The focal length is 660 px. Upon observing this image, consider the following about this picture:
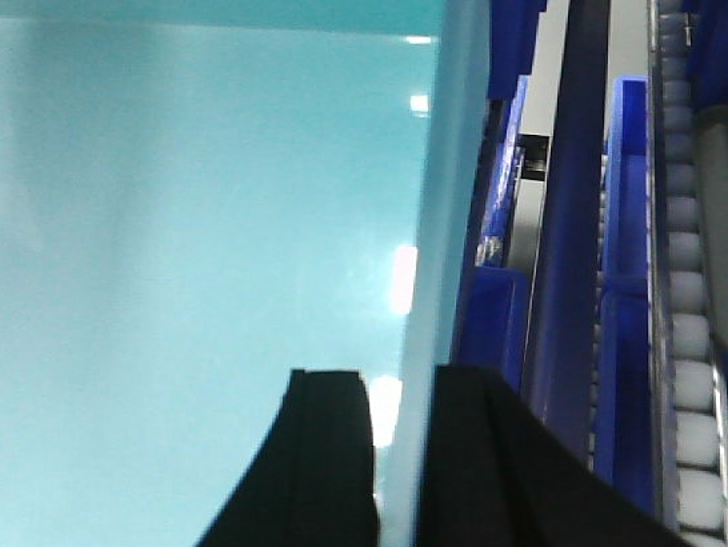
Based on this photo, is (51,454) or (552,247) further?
(552,247)

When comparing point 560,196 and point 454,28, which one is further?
point 560,196

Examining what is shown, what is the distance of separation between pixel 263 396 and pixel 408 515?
0.418 ft

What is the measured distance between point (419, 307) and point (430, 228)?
0.065 ft

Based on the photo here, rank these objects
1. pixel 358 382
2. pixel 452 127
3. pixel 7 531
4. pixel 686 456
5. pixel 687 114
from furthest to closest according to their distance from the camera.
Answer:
pixel 687 114
pixel 686 456
pixel 7 531
pixel 452 127
pixel 358 382

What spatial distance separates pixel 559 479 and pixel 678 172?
1.640 ft

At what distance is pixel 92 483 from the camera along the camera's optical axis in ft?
0.687

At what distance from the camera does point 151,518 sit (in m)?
0.212

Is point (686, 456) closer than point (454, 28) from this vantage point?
No

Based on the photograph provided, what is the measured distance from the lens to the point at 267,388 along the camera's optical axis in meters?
0.215

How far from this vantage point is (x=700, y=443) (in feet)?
1.256

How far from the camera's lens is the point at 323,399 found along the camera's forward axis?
105 mm

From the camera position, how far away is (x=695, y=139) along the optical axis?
0.531 meters

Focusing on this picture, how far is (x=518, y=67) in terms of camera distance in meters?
0.564

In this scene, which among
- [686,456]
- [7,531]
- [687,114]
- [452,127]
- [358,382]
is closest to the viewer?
[358,382]

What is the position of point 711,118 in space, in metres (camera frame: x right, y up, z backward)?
(0.290, 0.130, -0.538)

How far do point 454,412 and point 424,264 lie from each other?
0.203ft

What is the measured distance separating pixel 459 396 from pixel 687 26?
24.79 inches

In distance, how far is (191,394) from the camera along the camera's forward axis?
213 mm

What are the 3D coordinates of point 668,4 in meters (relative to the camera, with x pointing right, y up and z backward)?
(0.310, 0.274, -0.651)

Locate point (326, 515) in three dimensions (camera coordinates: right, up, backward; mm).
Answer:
(-4, -28, -80)

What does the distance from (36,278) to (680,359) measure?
14.55 inches

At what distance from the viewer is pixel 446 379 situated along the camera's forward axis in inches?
4.22
